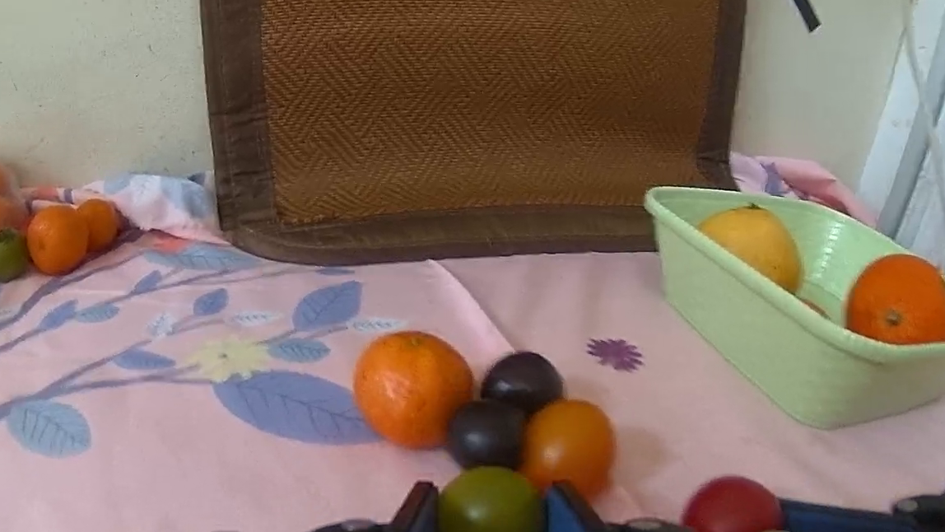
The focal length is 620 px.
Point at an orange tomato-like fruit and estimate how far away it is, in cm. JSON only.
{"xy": [566, 446], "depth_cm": 17.5}
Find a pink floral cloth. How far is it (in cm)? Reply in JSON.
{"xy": [74, 529], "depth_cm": 14.2}
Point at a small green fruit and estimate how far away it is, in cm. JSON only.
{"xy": [488, 517], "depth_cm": 14.4}
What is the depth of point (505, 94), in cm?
37.7
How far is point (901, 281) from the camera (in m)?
0.239
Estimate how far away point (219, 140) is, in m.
0.333
